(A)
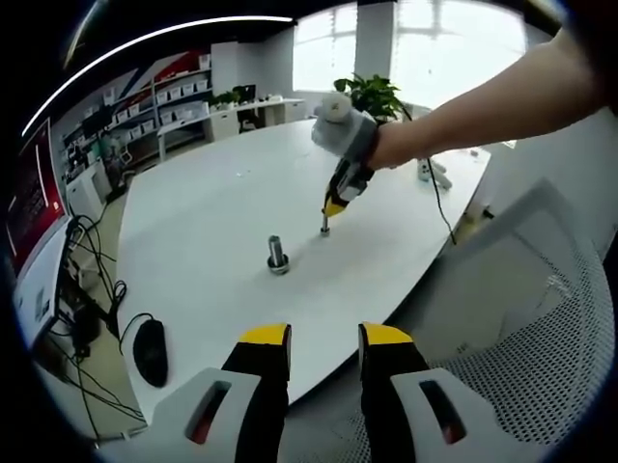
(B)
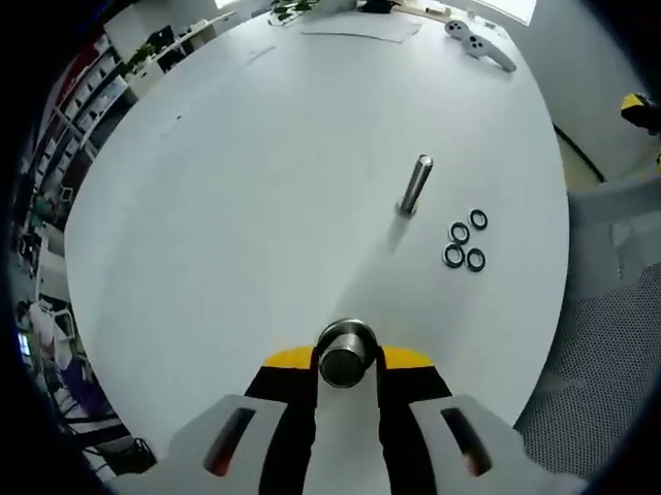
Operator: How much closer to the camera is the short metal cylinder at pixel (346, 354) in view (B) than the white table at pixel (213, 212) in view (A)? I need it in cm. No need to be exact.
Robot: 39
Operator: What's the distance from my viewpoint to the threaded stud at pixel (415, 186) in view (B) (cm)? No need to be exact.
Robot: 13
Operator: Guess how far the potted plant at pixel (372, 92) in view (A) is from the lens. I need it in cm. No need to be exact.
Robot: 84
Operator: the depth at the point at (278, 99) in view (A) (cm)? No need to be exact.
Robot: 321
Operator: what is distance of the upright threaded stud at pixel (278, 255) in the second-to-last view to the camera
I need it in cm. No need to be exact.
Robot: 32
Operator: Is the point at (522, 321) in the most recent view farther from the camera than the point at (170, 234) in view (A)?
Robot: no
